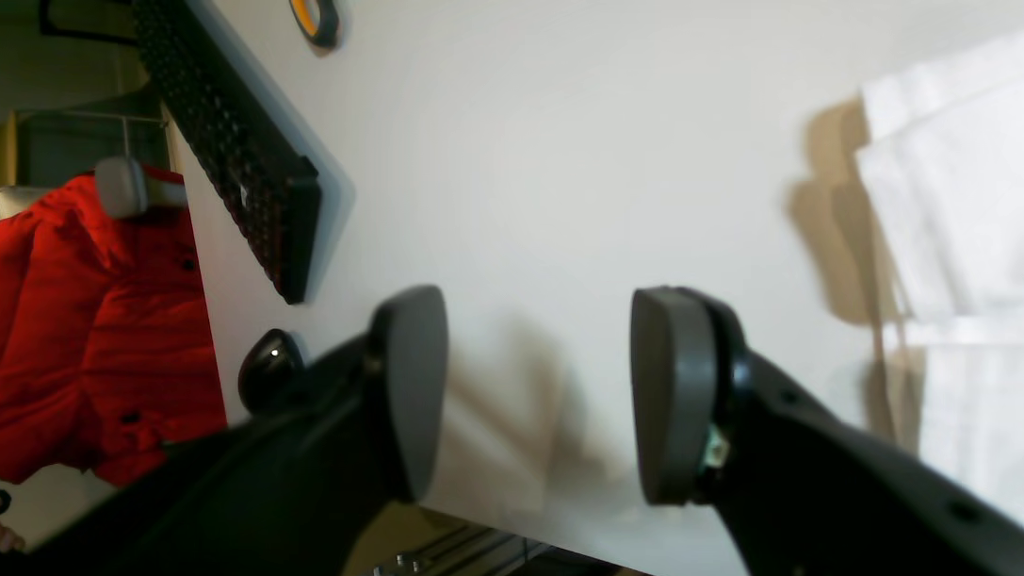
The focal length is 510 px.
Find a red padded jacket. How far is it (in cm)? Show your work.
Location: (79, 320)
Edges: (45, 193), (96, 475)
Apparent size = √((96 - 45)² + (475 - 193)²) = 287 px
True size ≈ 53.6 cm
Depth = focal length × true size / apparent size = 510 × 53.6 / 287 = 95.2 cm
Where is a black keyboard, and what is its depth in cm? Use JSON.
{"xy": [229, 141], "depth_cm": 42.5}
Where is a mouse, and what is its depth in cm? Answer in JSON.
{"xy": [268, 357], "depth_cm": 47.4}
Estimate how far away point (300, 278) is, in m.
0.434
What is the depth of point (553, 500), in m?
0.292
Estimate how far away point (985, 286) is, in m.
0.150
